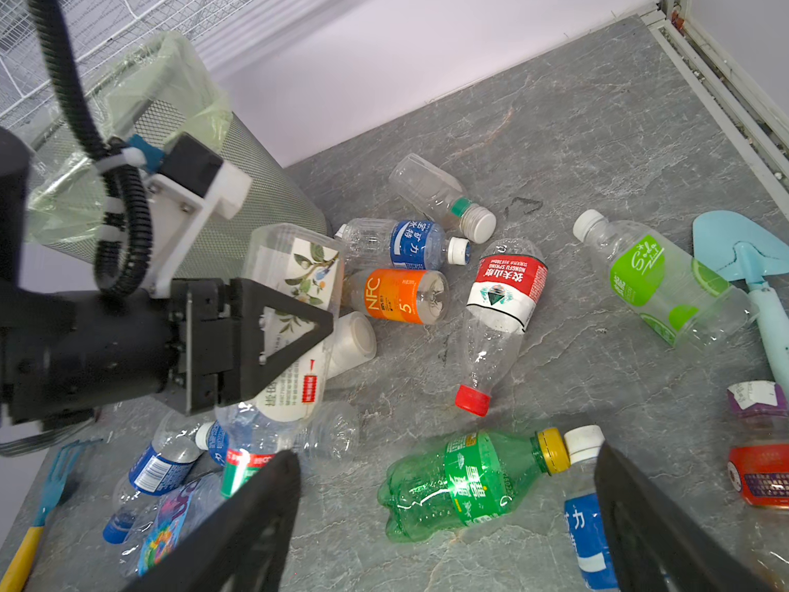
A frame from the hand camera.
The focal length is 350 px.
Q1. Compared to the green bottle @ [453, 487], is the pale blue trowel down or up on screen?
A1. up

Q2. With the white-capped bottle @ [426, 185] as the destination, does the green bottle @ [453, 487] travel closer to the camera or farther from the camera?
A2. farther

Q3. From the viewpoint of the camera, is the white-capped bottle @ [426, 185] to the right or left of the pale blue trowel?
A3. left

Q4. Could you check if the pale blue trowel is to the left or right of the green bottle @ [453, 487] in this image?
A4. right

Q5. Considering only the image's vertical axis, to reach the white-capped bottle @ [426, 185], which way does the green bottle @ [453, 487] need to move?
A5. up

Q6. Tell me whether the white-capped bottle @ [426, 185] has to head closer to the camera or farther from the camera to reach the pale blue trowel.
A6. closer

